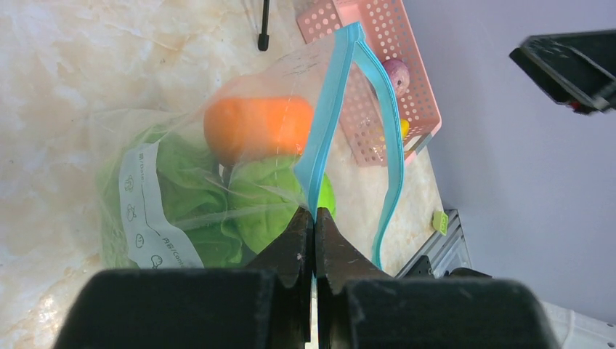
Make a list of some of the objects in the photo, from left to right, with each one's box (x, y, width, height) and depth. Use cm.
pink plastic basket: [297, 0, 144, 166]; 60.1 cm
small yellow-green block: [432, 211, 16, 25]; 73.0 cm

